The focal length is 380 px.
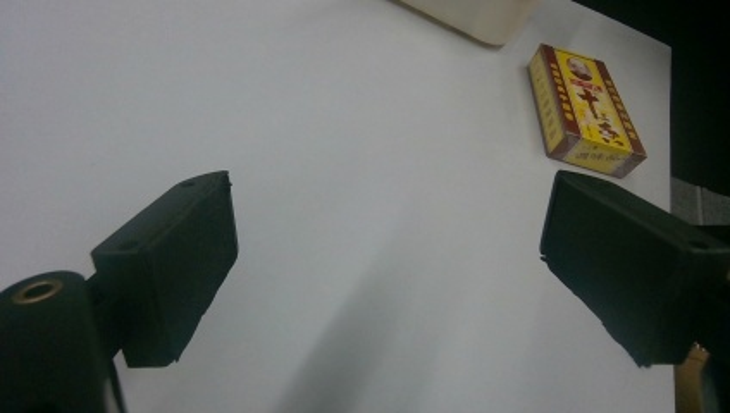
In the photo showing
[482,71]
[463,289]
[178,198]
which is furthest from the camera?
[482,71]

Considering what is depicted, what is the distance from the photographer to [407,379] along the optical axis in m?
0.149

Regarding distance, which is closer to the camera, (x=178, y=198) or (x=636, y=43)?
(x=178, y=198)

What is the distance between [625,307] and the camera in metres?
0.072

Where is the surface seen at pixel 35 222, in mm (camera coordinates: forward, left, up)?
(153, 136, -6)

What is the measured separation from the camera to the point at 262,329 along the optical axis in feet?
0.485

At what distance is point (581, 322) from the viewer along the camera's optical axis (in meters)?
0.184

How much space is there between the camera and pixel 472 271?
18.8cm

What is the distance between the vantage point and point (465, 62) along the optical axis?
1.036 ft

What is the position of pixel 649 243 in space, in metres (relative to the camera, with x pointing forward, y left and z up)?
(0.068, -0.052, -0.007)

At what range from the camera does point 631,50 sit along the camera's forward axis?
416mm

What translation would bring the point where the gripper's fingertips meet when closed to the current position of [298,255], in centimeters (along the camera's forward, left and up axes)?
(6.4, 3.5, -2.7)

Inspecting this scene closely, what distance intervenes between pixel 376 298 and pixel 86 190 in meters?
0.139

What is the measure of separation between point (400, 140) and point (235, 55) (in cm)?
12.6

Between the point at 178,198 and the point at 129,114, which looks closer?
the point at 178,198

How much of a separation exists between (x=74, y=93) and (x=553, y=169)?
0.293 m

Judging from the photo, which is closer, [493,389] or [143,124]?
[493,389]

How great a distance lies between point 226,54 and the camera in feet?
0.822

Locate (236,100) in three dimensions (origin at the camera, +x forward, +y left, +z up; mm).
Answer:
(225, 77, 64)

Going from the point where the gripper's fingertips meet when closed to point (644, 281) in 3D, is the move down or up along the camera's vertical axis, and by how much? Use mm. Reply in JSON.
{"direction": "down", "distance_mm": 18}

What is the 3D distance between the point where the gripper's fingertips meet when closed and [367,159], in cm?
11.4

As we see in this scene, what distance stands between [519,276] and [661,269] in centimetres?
13.2

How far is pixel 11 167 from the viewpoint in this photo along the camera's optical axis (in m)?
0.166

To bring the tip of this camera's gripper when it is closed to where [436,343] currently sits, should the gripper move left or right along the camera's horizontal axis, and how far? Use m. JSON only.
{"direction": "right", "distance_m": 0.026}

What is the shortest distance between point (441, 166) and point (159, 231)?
186 millimetres

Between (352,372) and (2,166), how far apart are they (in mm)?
178

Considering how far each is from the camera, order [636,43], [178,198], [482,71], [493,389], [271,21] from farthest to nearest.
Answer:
1. [636,43]
2. [482,71]
3. [271,21]
4. [493,389]
5. [178,198]
